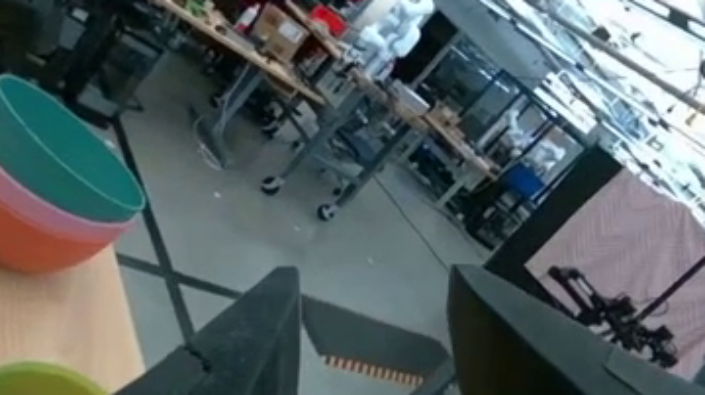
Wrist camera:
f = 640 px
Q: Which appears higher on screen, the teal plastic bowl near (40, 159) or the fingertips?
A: the teal plastic bowl near (40, 159)
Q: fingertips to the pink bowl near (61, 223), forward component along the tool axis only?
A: 0.313 metres
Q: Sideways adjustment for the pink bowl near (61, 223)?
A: 0.187 metres left
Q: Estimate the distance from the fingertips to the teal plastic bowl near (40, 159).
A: 0.377 metres
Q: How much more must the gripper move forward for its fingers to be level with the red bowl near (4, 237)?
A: 0.312 metres
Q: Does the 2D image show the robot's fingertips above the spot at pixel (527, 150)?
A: no
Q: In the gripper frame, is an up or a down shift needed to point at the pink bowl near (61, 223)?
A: down
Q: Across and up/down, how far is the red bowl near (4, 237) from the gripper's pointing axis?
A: 0.230 metres left, then 0.140 metres down
